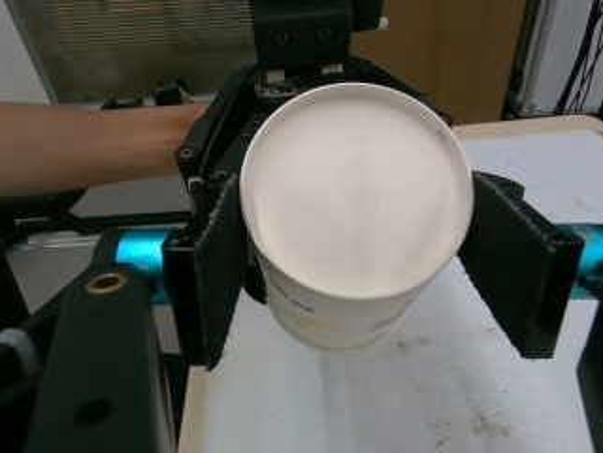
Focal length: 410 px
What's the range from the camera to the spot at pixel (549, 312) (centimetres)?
8 cm
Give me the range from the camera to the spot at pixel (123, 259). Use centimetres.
8 cm
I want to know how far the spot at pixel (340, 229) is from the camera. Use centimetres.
10 cm
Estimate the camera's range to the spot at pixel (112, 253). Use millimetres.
83 mm
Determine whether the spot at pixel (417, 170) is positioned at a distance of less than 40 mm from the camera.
No
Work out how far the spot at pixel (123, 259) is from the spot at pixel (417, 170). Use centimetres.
7 cm
